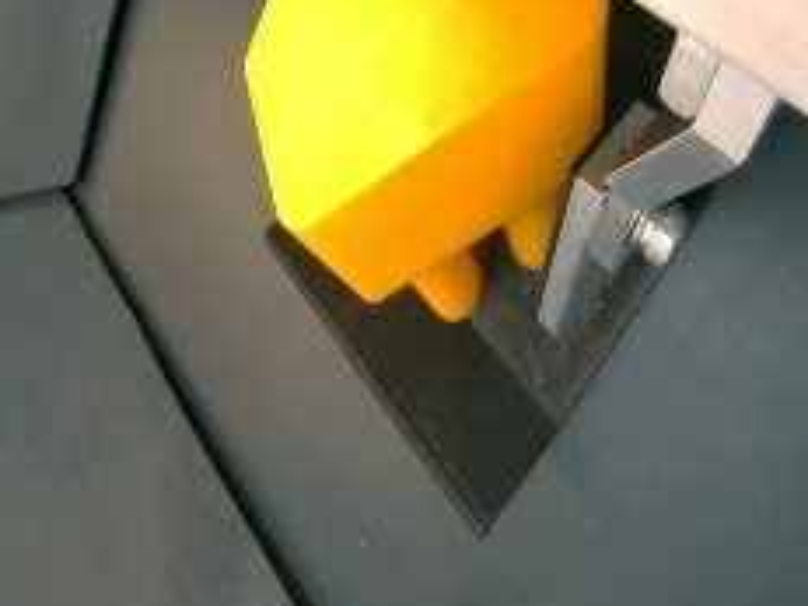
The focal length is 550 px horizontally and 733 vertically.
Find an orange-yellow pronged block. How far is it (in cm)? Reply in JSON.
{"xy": [424, 71], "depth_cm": 9.5}
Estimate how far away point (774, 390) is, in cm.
16.3
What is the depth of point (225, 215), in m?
0.28
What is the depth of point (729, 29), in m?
0.07
